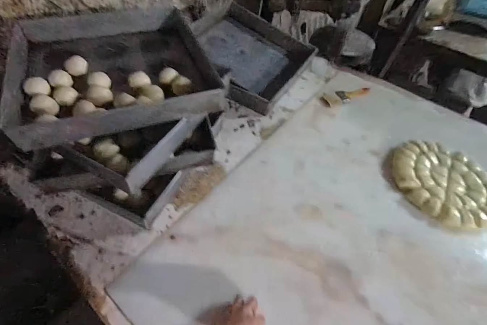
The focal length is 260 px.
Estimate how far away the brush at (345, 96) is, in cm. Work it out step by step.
Opposite edges: (319, 99), (370, 89)
Real size across the line of sight ≈ 18.9 cm
Size in pixels = √((370 - 319)² + (99 - 89)²) = 52 px
Depth = focal length × real size / size in pixels = 260 × 18.9 / 52 = 94.5 cm
